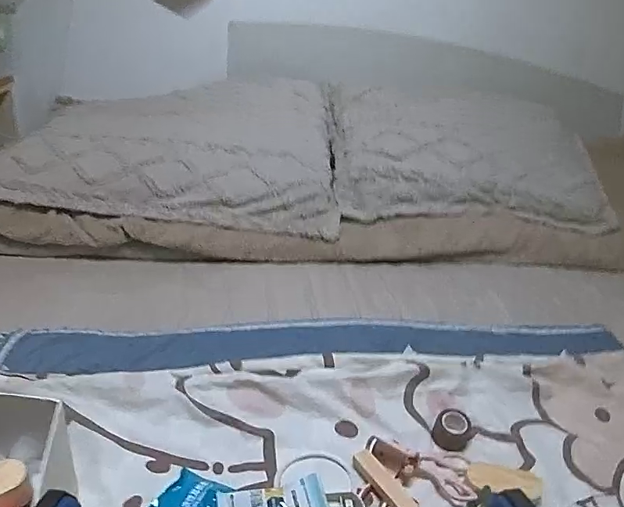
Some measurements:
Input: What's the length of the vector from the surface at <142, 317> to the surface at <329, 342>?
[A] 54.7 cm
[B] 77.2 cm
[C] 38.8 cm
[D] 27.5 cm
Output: [D] 27.5 cm
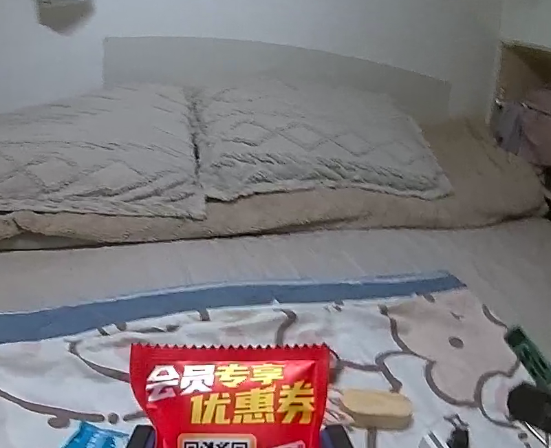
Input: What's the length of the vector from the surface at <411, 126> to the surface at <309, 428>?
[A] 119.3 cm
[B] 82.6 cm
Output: [A] 119.3 cm
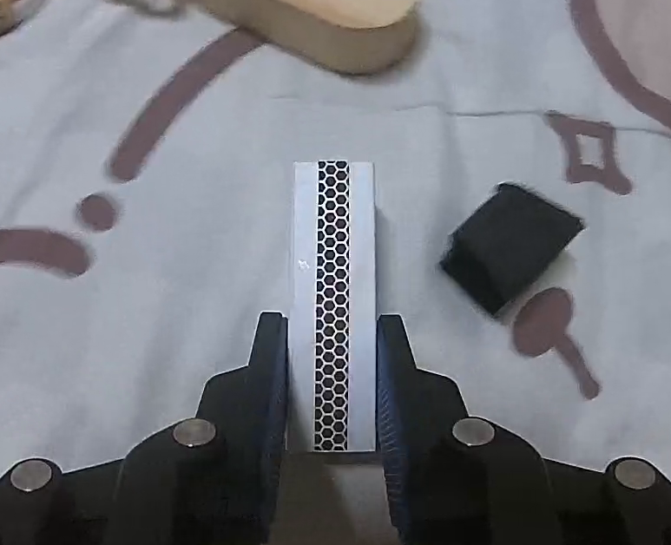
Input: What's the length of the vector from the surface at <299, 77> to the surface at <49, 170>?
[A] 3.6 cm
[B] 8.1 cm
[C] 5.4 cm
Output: [B] 8.1 cm
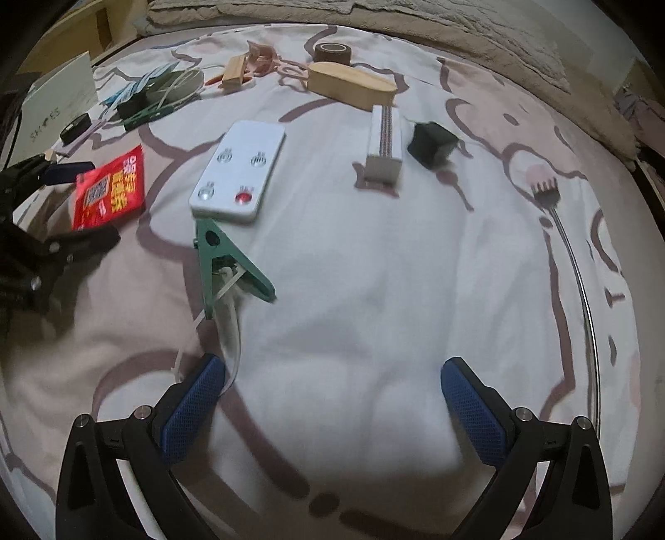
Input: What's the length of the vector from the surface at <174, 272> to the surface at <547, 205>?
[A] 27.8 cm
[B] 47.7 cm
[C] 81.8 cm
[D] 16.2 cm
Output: [A] 27.8 cm
